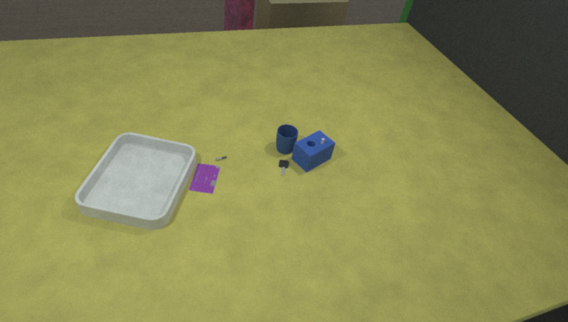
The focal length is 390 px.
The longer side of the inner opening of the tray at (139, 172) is 0.21 metres.
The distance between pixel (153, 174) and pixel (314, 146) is 0.38 metres.
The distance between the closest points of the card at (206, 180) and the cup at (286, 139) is 0.15 metres.
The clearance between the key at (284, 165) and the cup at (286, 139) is 0.02 metres.
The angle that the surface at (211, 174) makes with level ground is 0°.
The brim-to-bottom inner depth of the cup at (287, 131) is 0.05 metres.
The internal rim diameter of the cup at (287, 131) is 0.05 metres.
